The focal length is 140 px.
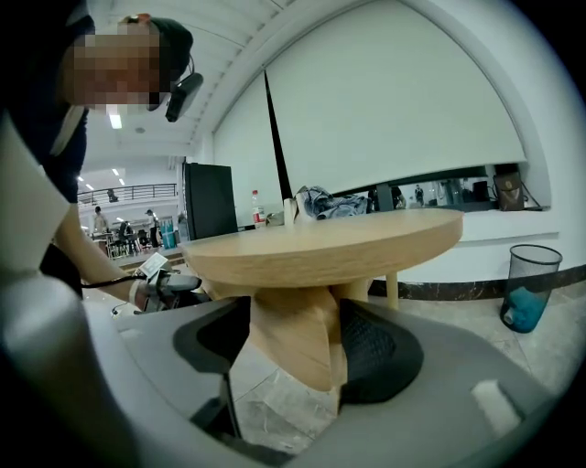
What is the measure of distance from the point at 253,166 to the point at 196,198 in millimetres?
808

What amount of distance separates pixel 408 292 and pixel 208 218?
1362mm

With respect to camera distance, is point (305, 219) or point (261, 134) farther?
point (261, 134)

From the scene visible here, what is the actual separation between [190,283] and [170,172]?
8.40m

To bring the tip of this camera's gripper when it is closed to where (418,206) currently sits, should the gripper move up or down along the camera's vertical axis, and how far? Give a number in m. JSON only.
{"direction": "up", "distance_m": 0.212}

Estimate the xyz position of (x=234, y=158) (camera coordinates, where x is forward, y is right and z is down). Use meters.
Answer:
(1.730, -0.820, -1.029)

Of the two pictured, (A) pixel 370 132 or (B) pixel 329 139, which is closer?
(A) pixel 370 132

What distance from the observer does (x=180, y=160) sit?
515.5cm

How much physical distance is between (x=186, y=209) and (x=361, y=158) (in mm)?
1255

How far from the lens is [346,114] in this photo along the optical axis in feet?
2.42

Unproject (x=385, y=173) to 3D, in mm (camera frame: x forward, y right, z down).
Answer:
(675, 536, -337)

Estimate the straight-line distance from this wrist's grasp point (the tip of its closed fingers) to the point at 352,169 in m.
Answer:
0.93

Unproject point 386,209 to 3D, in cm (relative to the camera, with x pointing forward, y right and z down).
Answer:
(75.3, 58.0, -13.4)

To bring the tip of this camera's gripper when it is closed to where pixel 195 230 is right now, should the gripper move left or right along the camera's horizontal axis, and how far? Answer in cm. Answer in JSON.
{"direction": "left", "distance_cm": 71.9}

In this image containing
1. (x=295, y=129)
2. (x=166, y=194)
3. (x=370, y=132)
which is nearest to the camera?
(x=370, y=132)

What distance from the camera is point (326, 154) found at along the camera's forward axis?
91.1 cm

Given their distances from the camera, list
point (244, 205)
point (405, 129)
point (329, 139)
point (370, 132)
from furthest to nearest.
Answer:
1. point (244, 205)
2. point (329, 139)
3. point (370, 132)
4. point (405, 129)

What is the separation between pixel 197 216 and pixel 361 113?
134.6cm

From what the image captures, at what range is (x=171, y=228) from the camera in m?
3.53

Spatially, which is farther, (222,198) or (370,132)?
(222,198)

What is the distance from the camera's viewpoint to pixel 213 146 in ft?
7.34

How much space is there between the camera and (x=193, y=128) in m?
2.21

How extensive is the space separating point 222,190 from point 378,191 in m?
1.16

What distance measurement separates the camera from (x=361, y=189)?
816mm

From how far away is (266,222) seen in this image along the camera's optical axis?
1.17 metres

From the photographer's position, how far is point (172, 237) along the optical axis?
3.58 m

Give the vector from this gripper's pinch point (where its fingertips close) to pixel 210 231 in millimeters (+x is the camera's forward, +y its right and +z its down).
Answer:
(881, -642, -51)
